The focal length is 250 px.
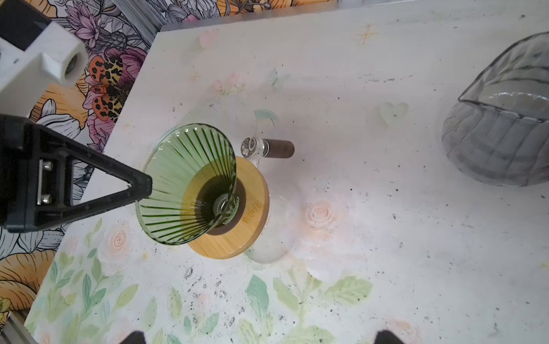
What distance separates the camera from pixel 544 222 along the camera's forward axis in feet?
0.82

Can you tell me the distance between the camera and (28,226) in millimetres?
148

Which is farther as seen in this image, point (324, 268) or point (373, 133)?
point (373, 133)

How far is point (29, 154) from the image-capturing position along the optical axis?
15.4cm

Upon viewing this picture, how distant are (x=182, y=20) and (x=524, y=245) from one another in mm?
760

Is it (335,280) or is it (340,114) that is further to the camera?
(340,114)

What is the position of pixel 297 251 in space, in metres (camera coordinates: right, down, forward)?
(0.030, 0.099, 0.323)

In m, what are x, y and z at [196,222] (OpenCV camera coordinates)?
(-0.079, 0.048, 0.246)

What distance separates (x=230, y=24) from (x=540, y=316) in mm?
620

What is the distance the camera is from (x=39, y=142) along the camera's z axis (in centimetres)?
15.7

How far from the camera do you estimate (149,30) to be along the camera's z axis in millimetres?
694

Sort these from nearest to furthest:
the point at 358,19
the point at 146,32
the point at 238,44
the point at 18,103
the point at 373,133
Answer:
the point at 18,103 < the point at 373,133 < the point at 358,19 < the point at 238,44 < the point at 146,32

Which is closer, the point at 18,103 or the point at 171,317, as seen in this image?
the point at 18,103

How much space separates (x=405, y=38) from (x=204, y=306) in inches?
17.89

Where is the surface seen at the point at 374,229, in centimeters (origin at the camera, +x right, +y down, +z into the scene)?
(11.8, 6.6, 30.0)

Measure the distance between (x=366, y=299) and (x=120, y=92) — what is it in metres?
0.72

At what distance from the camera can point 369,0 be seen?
1.456ft

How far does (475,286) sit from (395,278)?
2.74 inches

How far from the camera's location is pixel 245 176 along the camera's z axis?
0.25m

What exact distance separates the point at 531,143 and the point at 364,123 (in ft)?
0.55

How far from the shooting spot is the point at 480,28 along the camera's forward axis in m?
0.35

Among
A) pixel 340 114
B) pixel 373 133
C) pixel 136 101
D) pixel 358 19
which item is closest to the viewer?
pixel 373 133

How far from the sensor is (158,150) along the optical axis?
21.8cm
